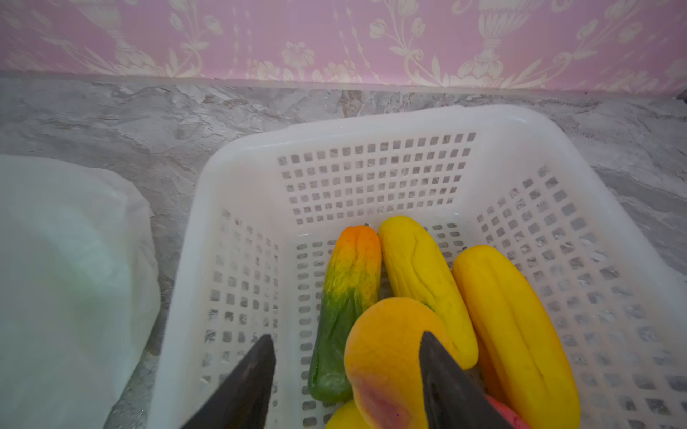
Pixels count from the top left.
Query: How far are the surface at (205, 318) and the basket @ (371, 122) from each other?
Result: 16.8cm
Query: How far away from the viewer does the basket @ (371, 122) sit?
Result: 19.2cm
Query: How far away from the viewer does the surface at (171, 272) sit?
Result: 24.5cm
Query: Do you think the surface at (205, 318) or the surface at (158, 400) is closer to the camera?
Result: the surface at (158, 400)
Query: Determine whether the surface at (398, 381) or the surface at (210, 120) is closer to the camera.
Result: the surface at (398, 381)
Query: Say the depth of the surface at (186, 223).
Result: 27.1cm
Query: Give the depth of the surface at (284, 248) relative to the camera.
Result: 24.8cm
